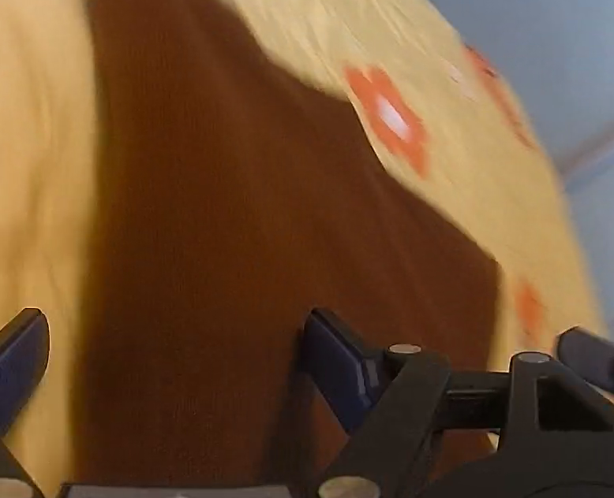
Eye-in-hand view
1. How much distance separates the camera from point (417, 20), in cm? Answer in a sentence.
Point (417, 20) lies at roughly 60.3 cm from the camera.
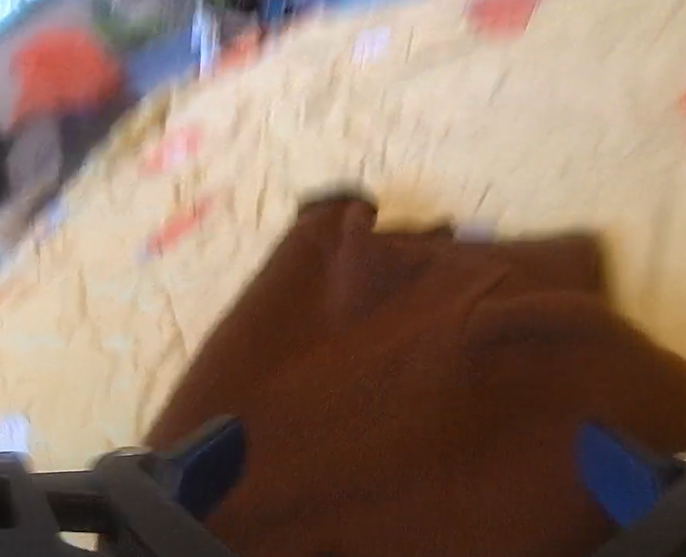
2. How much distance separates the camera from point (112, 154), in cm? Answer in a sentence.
Point (112, 154) lies at roughly 67.3 cm from the camera.
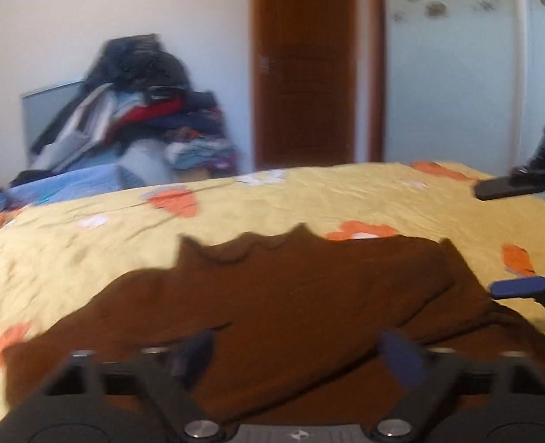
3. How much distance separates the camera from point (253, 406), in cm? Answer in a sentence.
Point (253, 406) lies at roughly 17.7 cm from the camera.
